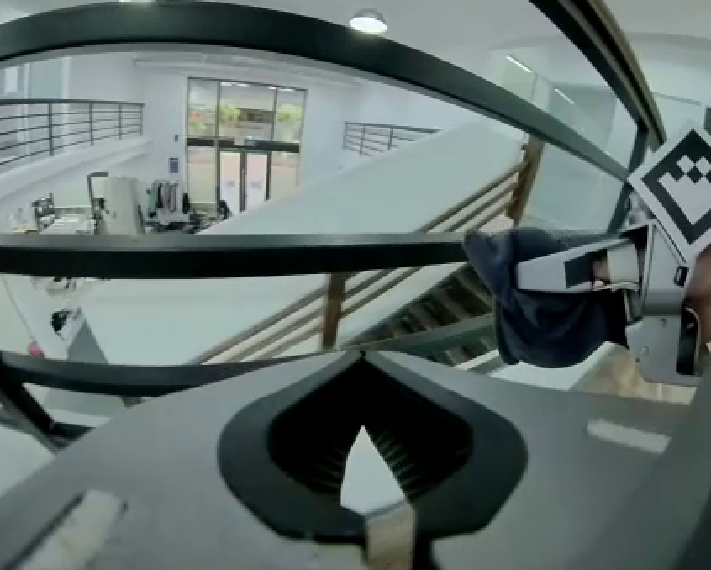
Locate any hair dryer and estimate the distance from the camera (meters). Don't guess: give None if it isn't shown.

None

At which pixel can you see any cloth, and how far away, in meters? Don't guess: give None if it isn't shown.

(x=530, y=308), 0.20 m

